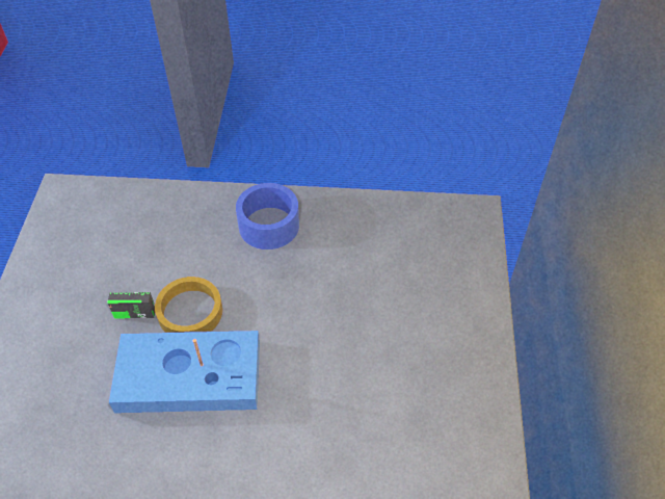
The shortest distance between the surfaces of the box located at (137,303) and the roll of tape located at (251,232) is 17.3 cm.
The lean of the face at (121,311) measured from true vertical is 0°.
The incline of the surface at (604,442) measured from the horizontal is 90°.
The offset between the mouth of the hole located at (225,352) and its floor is 0.7 cm.
